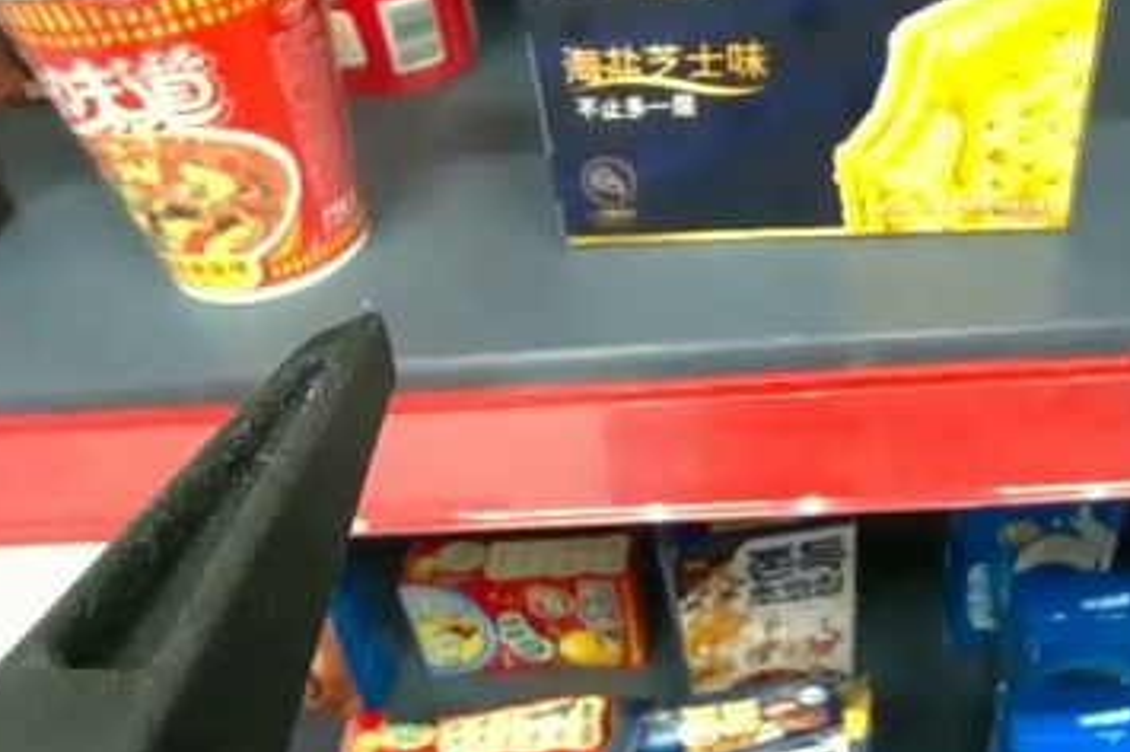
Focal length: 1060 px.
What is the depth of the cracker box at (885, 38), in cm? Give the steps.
Real span ≈ 15.7 cm
Edges: (526, 38), (1102, 38)
Apparent span = 1102 - 526 = 576 px
Depth = focal length × real span / apparent span = 1060 × 15.7 / 576 = 28.9 cm
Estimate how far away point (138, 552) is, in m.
0.084
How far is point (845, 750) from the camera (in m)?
0.488
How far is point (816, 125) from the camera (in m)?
0.305
